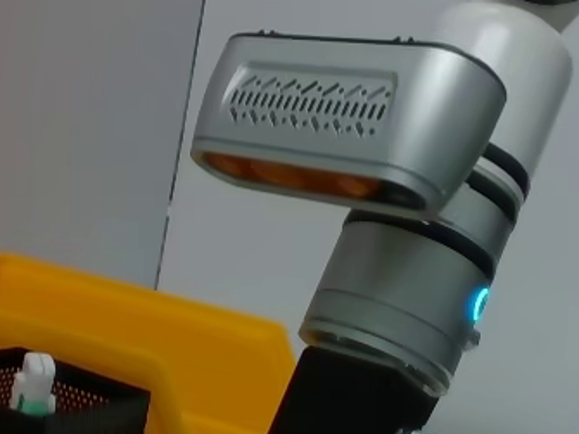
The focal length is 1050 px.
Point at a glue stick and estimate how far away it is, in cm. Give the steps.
Location: (35, 382)
Endpoints: (32, 353), (32, 415)
Apparent size = 415 − 353 = 62 px
Real size ≈ 2.2 cm
Depth = focal length × real size / apparent size = 1050 × 2.2 / 62 = 37.3 cm
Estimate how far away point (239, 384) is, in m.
0.561
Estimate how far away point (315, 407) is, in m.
0.337
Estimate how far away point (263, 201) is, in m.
0.926
